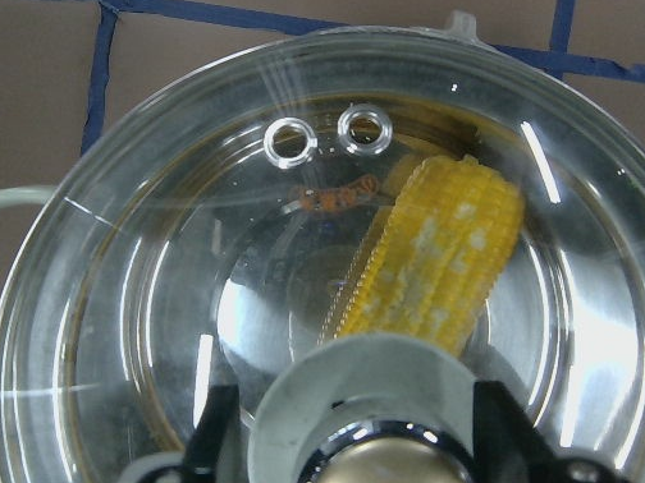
Operator: What move do the gripper fingers need, in their own frame, to reach the corn?
[a] 3.9 cm right, then 3.0 cm up, then 7.4 cm forward [b] 3.9 cm left, then 3.0 cm up, then 7.4 cm forward [c] 3.9 cm right, then 3.0 cm down, then 7.4 cm forward [d] 3.9 cm left, then 3.0 cm down, then 7.4 cm forward
Robot: a
Operator: Should the TCP slide left or right to align with the lid?
[a] right [b] left
Robot: b
Operator: By how much should the gripper move forward to bring its tips level with the lid?
[a] 7.6 cm [b] 19.3 cm [c] 30.8 cm [d] 12.2 cm
Robot: d
Operator: To center the gripper's aim on the lid, which vertical direction in the camera picture?
[a] down [b] up
Robot: b
